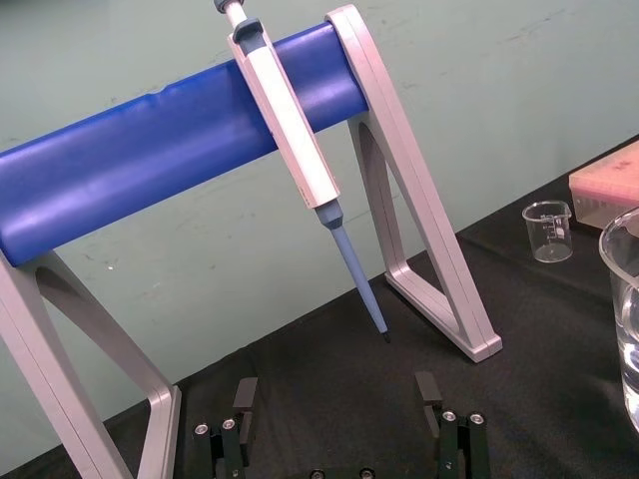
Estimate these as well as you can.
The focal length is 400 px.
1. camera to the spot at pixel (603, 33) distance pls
Maybe 76.6 cm.
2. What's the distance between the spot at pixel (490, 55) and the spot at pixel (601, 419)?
About 68.7 cm.
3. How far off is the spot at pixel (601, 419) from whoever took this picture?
Around 21.4 cm.
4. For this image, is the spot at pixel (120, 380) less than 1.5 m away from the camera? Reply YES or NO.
YES
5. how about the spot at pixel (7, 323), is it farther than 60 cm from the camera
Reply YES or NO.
NO
